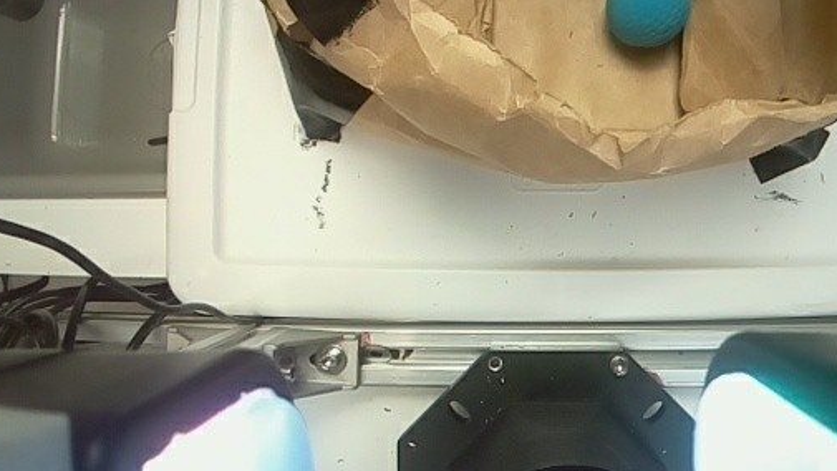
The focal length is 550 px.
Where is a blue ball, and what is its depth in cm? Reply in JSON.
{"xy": [648, 0], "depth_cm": 25.0}
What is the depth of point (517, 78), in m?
0.161
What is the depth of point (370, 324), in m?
0.282
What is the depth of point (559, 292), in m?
0.278
